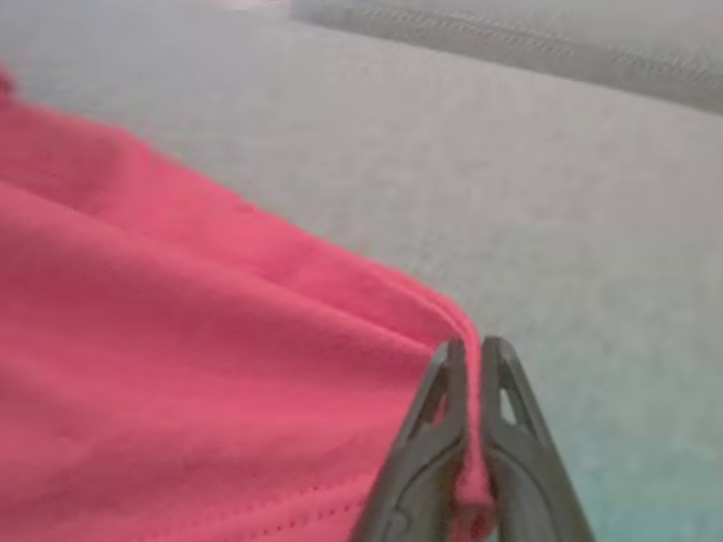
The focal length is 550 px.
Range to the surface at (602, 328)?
about 13.9 cm

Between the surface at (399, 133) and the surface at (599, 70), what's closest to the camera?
the surface at (399, 133)

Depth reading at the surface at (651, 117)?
about 23.4 cm

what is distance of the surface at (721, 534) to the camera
about 10.0 cm

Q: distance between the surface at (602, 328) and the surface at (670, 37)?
about 34.6 cm

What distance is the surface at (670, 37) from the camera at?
about 37.9 cm

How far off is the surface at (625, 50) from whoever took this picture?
about 38.3 cm

